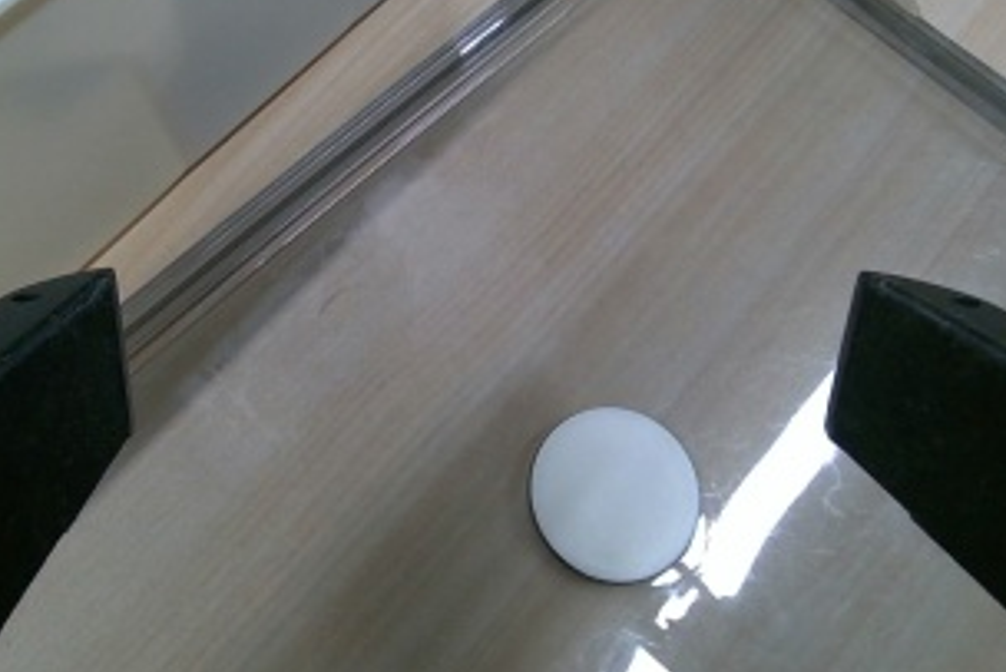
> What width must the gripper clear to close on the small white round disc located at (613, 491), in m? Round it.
0.03 metres or so.
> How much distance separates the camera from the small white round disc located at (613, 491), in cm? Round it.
That's 15 centimetres.
